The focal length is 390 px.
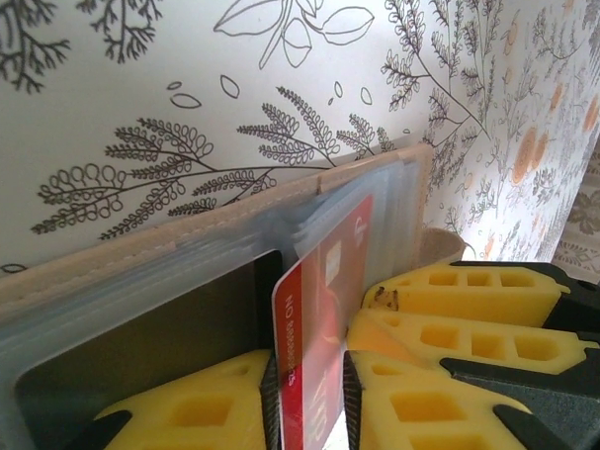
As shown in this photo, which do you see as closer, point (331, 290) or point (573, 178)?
point (331, 290)

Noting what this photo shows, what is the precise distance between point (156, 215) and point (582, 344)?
106 millimetres

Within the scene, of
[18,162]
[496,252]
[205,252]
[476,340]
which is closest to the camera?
[18,162]

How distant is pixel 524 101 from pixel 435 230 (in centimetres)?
10.8

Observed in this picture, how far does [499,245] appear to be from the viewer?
0.939ft

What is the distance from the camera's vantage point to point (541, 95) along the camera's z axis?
9.54 inches

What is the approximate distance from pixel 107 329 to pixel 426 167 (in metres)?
0.126

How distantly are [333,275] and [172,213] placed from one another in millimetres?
50

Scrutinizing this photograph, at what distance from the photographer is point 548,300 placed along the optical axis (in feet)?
0.391

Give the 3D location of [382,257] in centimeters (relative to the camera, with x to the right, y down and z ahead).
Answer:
(3.0, 1.2, 14.2)

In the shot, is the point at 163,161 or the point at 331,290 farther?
the point at 331,290

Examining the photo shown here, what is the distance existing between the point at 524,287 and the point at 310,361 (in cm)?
7.5

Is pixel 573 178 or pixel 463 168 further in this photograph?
pixel 573 178

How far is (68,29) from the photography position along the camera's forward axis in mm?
55

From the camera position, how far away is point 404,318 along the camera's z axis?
11.6cm

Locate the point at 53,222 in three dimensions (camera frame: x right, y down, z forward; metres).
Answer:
(-0.039, 0.000, 0.062)

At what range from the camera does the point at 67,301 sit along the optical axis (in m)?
0.066

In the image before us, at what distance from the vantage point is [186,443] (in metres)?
0.058

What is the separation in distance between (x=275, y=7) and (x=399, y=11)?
48 mm

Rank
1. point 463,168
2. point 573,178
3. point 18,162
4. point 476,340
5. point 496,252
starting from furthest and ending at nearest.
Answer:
1. point 573,178
2. point 496,252
3. point 463,168
4. point 476,340
5. point 18,162

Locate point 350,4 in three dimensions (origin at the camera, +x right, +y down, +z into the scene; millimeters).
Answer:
(12, -54, 94)

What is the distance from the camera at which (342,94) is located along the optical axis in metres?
0.103

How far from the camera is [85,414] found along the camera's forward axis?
0.070 meters
